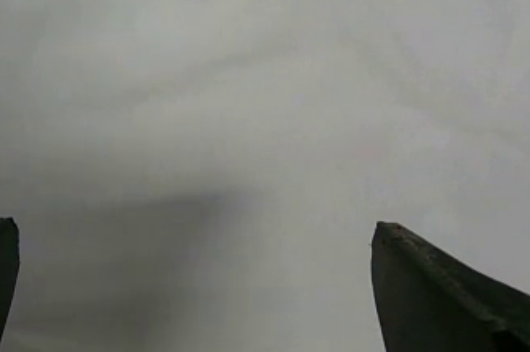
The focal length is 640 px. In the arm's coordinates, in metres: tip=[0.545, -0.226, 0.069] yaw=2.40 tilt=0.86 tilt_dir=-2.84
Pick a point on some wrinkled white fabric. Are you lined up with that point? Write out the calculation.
Wrinkled white fabric: pixel (356, 60)
Going straight down, the gripper lands at: (117, 196)
Error right in the image: about 0.089 m
Error up in the image: about 0.039 m
Image right, in the arm's axes = (cos(yaw), sin(yaw)) = (cos(2.40), sin(2.40)) = (-0.737, 0.675)
Image up, in the arm's axes = (-sin(yaw), cos(yaw)) = (-0.675, -0.737)
Move = error right * image right + error up * image up = 0.089 * (-0.737, 0.675) + 0.039 * (-0.675, -0.737) = (-0.092, 0.031) m
New position = tip + move = (0.545, -0.226) + (-0.092, 0.031) = (0.453, -0.195) m
Distance to move = sqrt((-0.092)^2 + 0.031^2) = 0.097 m
Lined up (within 0.02 m)? 0.097 >= 0.02, so no
